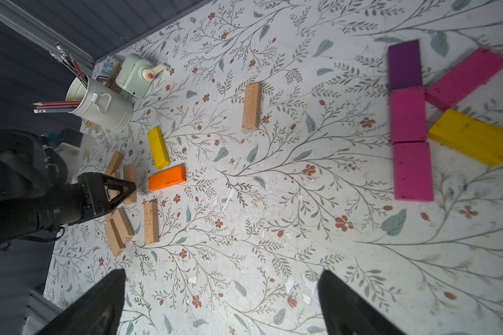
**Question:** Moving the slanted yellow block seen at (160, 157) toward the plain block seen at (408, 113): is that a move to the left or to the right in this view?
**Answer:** right

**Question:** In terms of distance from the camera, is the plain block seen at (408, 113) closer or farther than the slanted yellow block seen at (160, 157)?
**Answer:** closer

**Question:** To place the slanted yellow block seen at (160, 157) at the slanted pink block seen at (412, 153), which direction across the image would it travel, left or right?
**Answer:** right

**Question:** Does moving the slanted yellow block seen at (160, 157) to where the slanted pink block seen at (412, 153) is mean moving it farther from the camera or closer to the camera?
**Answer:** closer

